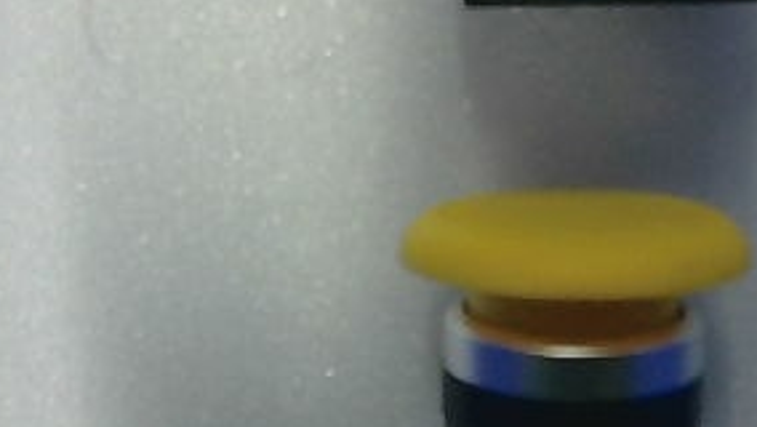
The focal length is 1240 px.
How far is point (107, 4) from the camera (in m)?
0.154
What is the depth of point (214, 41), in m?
0.155
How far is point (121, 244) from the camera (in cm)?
15.8
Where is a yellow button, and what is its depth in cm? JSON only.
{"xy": [553, 244], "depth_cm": 13.6}
